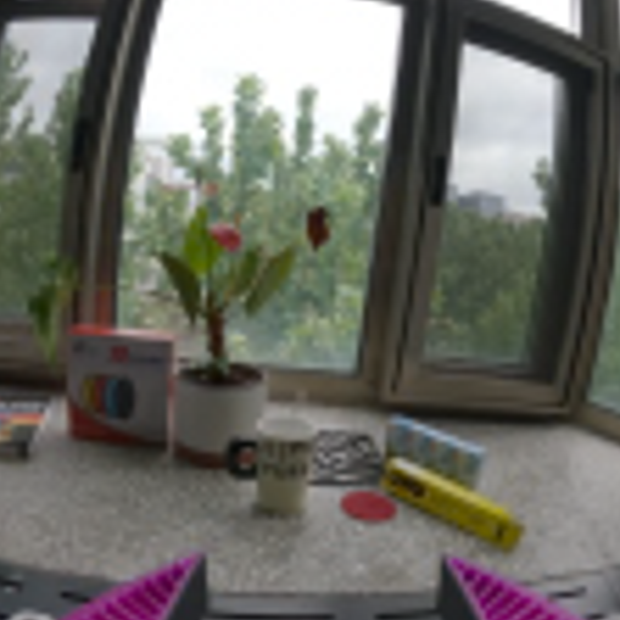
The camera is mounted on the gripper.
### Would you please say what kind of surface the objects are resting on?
A speckled grey windowsill or counter

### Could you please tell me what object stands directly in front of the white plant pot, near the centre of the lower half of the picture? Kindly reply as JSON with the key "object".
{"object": "mug"}

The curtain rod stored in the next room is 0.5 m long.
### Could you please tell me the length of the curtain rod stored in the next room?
0.5 m

### Tell me how far into the scene the yellow box seen at <449, 494> sits, measured from the camera. Measure in inches. Round it. Format: JSON
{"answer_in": 28}

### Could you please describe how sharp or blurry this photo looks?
The photo looks quite blurry and low in resolution.

